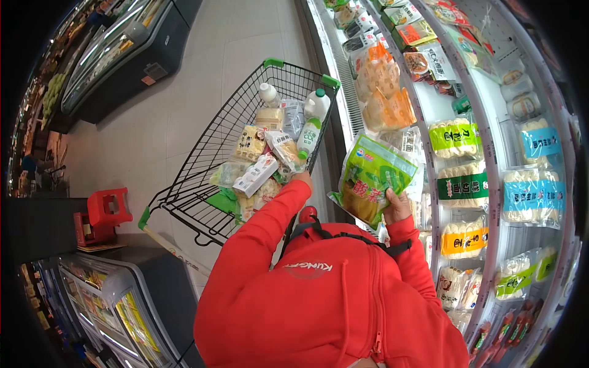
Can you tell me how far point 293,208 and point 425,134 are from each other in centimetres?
57.9

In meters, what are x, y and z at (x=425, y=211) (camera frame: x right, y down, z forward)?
(0.625, 0.093, 0.767)

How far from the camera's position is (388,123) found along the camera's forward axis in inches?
30.16

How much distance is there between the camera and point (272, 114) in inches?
34.51

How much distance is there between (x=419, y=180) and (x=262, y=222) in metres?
0.771

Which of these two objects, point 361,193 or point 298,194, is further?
point 298,194

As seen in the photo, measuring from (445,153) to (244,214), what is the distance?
0.784 m

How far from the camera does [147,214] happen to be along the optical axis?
1.641ft

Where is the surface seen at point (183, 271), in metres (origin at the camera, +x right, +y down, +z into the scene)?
(-0.666, 0.461, 0.890)

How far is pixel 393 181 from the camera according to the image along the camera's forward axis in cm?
40.3

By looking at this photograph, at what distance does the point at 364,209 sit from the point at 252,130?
0.631 metres

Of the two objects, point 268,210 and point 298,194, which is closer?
point 268,210

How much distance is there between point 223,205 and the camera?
711 millimetres

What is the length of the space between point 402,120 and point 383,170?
525 mm

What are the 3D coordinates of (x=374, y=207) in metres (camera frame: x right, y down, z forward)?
(0.192, 0.037, 0.444)

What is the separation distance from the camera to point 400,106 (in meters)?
0.734

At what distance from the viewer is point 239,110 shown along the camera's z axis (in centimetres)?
74.7

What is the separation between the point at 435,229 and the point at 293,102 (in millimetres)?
866

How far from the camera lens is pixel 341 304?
0.186 metres

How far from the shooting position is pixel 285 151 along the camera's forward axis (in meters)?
0.817
